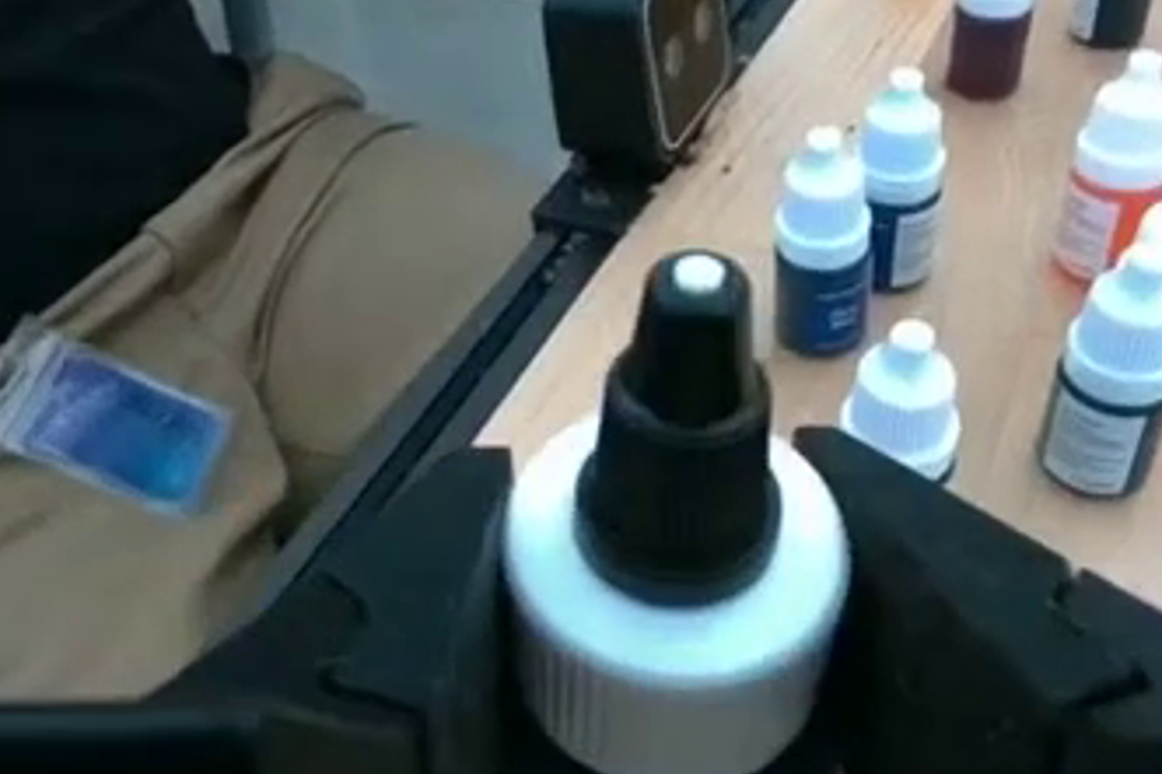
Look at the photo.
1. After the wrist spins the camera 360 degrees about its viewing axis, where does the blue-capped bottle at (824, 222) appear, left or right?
right
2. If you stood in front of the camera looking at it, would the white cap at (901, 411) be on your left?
yes
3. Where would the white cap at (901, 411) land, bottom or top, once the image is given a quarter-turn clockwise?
bottom
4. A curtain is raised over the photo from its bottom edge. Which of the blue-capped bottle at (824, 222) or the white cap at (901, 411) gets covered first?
the white cap
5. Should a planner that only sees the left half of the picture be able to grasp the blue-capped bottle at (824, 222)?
no
